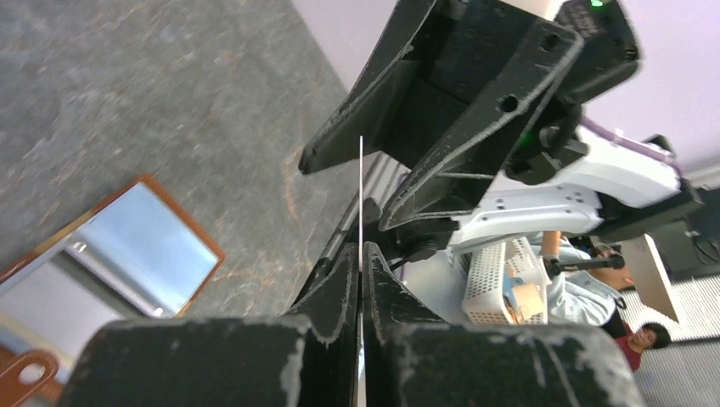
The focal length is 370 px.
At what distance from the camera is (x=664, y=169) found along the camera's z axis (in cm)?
40.7

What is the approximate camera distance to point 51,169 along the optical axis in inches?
10.29

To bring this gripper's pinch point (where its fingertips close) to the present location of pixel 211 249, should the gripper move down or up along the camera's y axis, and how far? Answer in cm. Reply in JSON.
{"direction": "down", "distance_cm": 2.3}

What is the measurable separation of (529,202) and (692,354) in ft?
13.381

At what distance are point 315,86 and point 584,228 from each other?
45.8 cm

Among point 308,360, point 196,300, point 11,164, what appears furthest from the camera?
point 196,300

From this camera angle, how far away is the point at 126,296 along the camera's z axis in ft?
0.868

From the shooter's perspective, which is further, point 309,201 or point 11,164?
point 309,201

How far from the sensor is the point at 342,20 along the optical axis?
2.200ft

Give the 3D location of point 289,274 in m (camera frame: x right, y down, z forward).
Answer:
(-0.087, 0.080, 0.422)

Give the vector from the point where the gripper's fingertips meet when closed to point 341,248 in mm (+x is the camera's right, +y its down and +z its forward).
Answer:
(-32, 43, 369)

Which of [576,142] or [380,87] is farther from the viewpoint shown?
[576,142]

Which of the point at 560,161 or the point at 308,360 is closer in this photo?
the point at 308,360

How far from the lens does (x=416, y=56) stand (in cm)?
19.2

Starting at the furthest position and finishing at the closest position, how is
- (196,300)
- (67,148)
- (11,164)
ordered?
(196,300) → (67,148) → (11,164)

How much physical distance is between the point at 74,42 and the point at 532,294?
958 millimetres

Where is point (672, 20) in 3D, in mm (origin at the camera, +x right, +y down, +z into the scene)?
(462, -277, 549)

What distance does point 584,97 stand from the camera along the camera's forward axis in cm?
27.5

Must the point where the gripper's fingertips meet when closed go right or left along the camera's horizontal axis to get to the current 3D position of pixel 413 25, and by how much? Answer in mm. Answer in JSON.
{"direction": "right", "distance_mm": 26}

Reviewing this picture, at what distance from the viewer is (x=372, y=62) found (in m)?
0.180

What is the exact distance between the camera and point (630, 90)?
62.8 cm

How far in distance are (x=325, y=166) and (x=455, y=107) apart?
83 mm

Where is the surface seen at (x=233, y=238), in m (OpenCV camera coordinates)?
(-0.135, 0.035, 0.372)

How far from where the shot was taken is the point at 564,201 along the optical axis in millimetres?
472

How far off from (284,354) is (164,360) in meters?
0.010

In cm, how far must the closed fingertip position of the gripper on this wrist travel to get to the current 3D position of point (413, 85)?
10.9

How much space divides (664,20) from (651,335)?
3.563m
